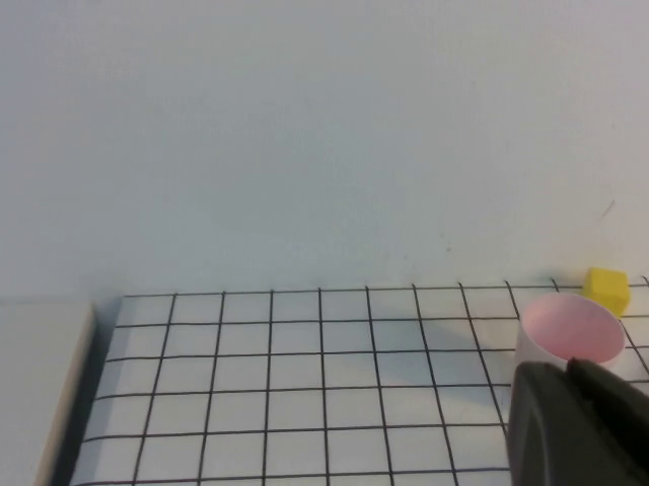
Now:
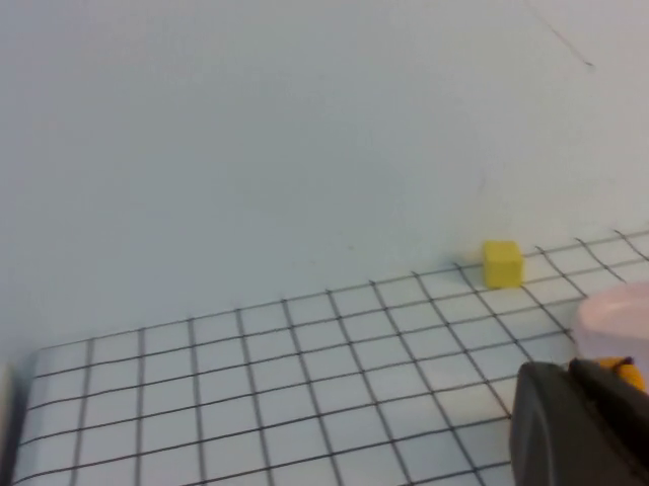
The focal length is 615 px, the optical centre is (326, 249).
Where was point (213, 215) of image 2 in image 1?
[310, 196]
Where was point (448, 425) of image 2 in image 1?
hidden
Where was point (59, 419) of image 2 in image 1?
[137, 374]
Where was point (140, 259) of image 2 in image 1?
[232, 227]
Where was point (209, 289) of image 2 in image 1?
[294, 264]
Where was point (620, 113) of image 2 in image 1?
out of view
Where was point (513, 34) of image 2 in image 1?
out of view
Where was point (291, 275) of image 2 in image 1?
[377, 265]
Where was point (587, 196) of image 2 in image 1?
out of view
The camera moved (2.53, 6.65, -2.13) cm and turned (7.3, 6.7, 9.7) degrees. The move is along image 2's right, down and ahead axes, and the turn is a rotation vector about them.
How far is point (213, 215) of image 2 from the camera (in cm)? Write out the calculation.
Same point in image 1: (310, 196)
Lens distortion: small
Without the rotation = (310, 196) rotated by (-7.3, -6.7, -9.7) degrees = (236, 284)
Shift in y = 284 - 215 = 69 px
Pixels from centre = 284 - 249 = 35 px
Depth = (focal length * move down - pixels from centre * move ahead) / shift = (615 * 6.65 - 35 * (-2.13)) / 69 = (4089.75 - (-74.55)) / 69 = 4164.3 / 69 = 60.4 cm
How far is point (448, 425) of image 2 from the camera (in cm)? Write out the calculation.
Same point in image 1: hidden, so can't triangulate
Depth: about 49.7 cm
